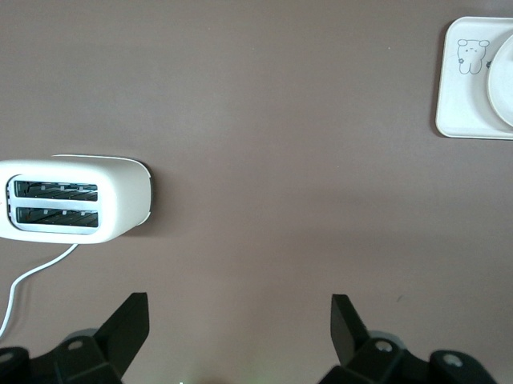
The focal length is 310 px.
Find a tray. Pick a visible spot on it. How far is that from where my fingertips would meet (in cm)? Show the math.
Where the fingertips would meet: at (239, 312), depth ≈ 16.4 cm
Tray: at (462, 88), depth ≈ 59.8 cm
Forward = object depth - fingertip depth = 59.8 - 16.4 = 43.4 cm
Right of the fingertips ≈ 40.5 cm
Down from the fingertips ≈ -27.1 cm
Distance = √(forward² + right² + down²) = √(43.4² + 40.5² + (-27.1)²) = 65.3 cm
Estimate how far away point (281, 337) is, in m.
0.68
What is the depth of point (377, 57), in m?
0.59
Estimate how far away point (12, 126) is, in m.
0.61
